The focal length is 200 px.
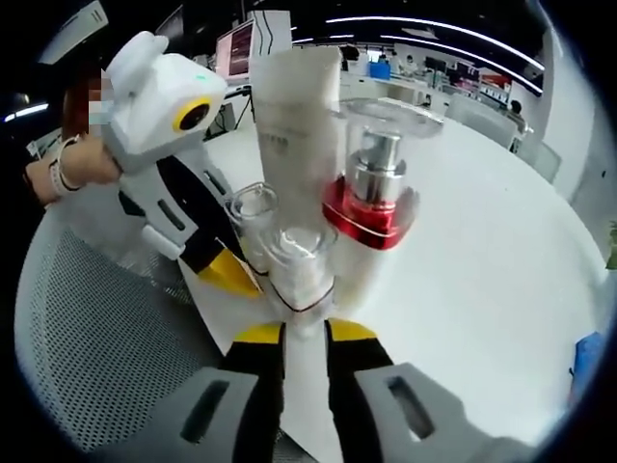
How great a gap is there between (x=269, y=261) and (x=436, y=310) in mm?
175

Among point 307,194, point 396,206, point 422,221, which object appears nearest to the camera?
point 396,206

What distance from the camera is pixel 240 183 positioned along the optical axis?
32.6cm

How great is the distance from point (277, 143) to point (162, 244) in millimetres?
91

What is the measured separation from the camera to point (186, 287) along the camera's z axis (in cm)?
19.8

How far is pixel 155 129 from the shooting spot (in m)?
0.076

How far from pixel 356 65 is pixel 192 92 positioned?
308.6cm

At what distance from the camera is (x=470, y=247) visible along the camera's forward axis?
0.208 metres

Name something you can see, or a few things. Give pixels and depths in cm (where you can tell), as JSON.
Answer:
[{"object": "tube", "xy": [295, 135], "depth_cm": 8.3}, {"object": "red collar", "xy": [371, 218], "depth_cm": 7.4}, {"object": "mesh tray", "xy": [96, 338]}, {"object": "similar small bottle", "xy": [299, 269], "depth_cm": 8.2}]

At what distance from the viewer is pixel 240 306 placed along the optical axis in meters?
0.181

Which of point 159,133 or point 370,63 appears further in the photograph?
point 370,63

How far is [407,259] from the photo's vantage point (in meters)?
0.206

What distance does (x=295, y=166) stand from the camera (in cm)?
9.3

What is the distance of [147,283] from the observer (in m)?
0.192

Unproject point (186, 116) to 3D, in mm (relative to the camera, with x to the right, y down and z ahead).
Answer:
(-68, -65, 86)

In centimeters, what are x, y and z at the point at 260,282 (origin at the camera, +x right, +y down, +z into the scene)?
(-2.9, 3.2, 12.3)

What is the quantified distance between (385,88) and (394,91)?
0.241 metres

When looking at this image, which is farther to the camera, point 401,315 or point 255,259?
point 401,315
